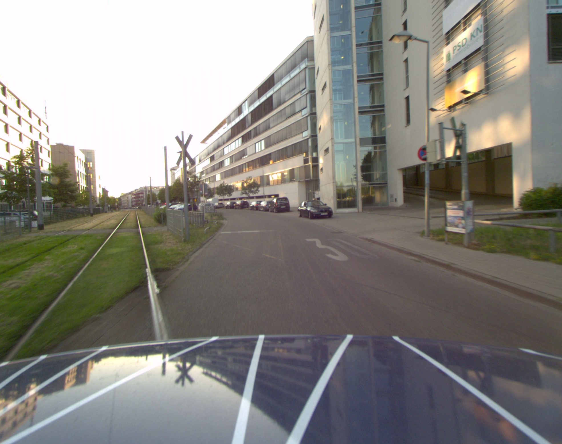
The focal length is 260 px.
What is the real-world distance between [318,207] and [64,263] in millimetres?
16361

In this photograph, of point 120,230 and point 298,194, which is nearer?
point 120,230

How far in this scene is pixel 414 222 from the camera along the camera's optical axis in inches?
574

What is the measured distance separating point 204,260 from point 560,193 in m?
14.0

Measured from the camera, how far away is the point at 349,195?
2726 cm

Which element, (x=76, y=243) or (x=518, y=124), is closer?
(x=76, y=243)

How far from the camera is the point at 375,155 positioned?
95.8 feet

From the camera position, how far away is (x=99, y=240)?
12.5 meters

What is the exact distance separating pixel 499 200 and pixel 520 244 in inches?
694

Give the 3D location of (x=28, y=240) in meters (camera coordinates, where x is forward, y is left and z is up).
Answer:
(13.08, 13.55, -1.01)

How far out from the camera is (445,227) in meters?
7.84

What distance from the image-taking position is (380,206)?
1138 inches

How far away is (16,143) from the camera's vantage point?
140 ft

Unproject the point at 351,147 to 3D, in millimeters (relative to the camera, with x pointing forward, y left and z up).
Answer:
(24875, -6632, 7121)

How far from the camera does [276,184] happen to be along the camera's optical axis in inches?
1807

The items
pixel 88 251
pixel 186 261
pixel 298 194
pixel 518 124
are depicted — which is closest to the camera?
pixel 186 261

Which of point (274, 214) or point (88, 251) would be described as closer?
point (88, 251)

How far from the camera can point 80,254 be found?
8673 millimetres

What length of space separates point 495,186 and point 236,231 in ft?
83.7

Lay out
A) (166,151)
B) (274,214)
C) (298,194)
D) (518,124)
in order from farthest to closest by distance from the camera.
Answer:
(298,194)
(274,214)
(166,151)
(518,124)

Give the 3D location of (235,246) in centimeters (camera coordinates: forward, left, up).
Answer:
(975, 172, -91)

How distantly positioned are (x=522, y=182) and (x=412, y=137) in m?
10.1

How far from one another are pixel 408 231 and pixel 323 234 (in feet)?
12.2
